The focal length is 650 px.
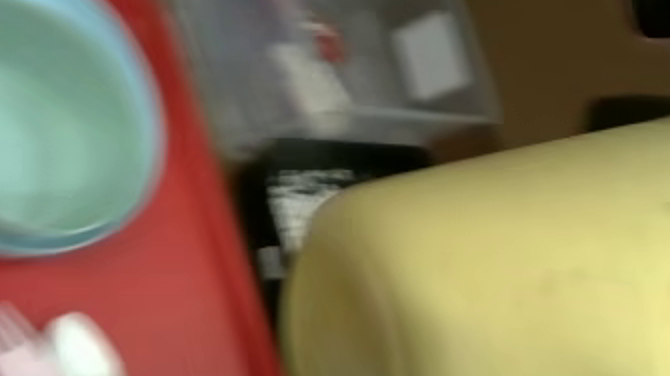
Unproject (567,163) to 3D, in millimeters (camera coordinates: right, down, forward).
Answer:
(39, -4, 108)

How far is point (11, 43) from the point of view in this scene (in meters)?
0.347

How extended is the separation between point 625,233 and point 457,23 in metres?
0.622

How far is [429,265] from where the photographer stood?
0.091 m

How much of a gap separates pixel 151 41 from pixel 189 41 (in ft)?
0.122

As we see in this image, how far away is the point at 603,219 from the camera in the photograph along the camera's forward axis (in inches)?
3.79

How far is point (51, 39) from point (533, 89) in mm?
716

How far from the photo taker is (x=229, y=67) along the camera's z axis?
0.510 metres

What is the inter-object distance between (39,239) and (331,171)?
11.58 inches

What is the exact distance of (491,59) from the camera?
3.122 ft

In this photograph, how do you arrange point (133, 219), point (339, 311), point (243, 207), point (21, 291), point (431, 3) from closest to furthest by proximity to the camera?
point (339, 311)
point (21, 291)
point (133, 219)
point (243, 207)
point (431, 3)

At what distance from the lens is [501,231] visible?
0.094m

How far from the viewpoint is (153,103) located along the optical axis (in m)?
0.413

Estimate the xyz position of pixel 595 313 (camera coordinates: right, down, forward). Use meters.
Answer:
(0.038, 0.018, 0.090)

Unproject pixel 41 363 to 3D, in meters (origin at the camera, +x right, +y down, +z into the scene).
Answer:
(-0.139, 0.084, 0.311)

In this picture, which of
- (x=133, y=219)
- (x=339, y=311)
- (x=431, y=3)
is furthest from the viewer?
(x=431, y=3)

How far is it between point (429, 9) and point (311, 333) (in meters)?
0.640

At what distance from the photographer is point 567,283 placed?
0.297 feet

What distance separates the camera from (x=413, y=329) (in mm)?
88

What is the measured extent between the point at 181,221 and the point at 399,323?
0.353 m

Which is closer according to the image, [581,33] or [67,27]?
[67,27]

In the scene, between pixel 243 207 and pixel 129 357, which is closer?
pixel 129 357

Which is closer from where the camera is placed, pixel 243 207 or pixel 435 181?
pixel 435 181
